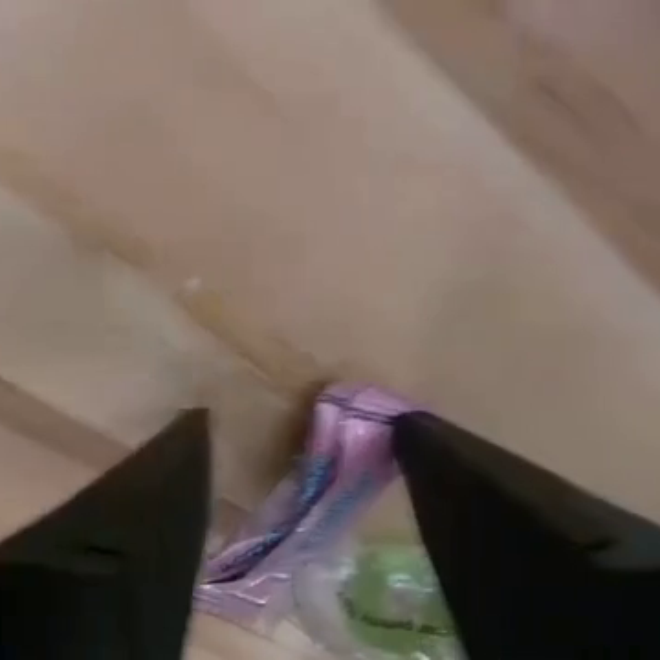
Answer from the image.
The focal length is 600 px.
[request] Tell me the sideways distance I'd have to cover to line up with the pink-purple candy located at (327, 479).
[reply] 0.1 centimeters to the right
